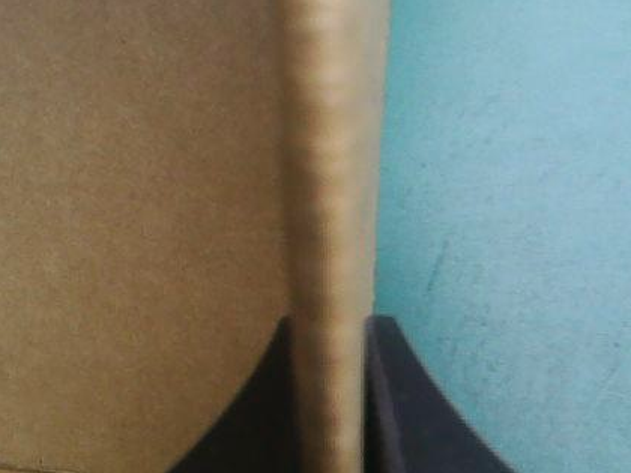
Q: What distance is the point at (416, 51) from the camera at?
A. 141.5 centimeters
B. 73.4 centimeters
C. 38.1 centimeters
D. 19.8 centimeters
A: C
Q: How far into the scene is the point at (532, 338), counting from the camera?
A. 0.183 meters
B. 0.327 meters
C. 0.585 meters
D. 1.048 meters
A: B
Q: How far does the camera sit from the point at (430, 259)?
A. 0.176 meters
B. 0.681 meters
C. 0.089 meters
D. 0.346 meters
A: D
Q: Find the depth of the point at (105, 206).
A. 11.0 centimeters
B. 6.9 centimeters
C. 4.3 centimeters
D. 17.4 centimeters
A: D
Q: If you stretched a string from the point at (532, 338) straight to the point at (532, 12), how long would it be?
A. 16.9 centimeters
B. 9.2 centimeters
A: A
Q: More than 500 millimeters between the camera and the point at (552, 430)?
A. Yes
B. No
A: B
